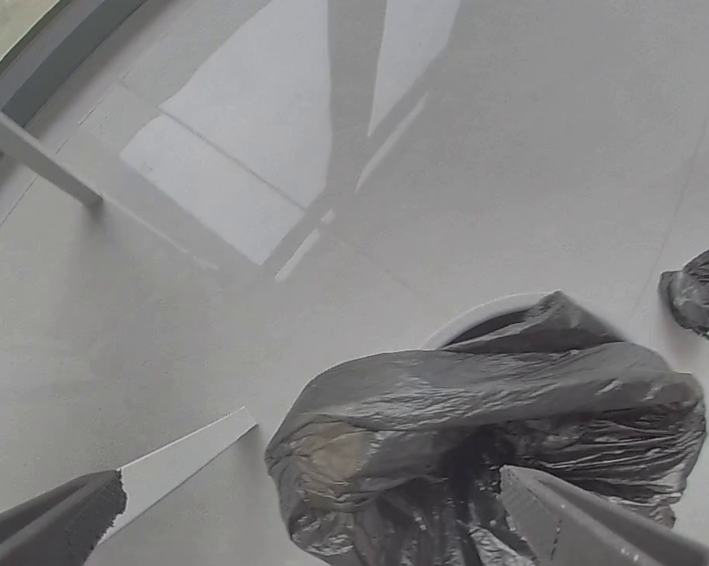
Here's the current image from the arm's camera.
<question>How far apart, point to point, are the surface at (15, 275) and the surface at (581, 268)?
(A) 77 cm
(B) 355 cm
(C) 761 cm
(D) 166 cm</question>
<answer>(A) 77 cm</answer>
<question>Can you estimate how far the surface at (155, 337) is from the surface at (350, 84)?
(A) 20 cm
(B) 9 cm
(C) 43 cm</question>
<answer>(C) 43 cm</answer>
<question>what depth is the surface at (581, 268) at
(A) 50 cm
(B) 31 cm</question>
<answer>(A) 50 cm</answer>
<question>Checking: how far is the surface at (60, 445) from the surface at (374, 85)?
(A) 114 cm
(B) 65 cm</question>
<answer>(B) 65 cm</answer>
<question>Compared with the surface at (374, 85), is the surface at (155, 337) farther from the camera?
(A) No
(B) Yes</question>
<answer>(A) No</answer>
